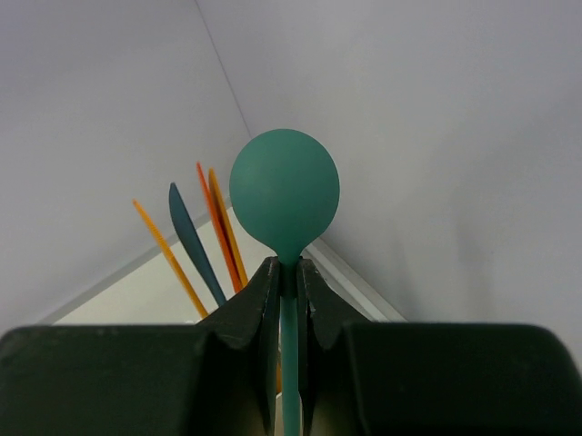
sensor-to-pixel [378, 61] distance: 19 cm
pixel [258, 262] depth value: 41 cm
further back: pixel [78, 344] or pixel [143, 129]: pixel [143, 129]
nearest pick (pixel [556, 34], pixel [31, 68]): pixel [556, 34]
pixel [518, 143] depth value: 15 cm
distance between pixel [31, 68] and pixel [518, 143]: 38 cm
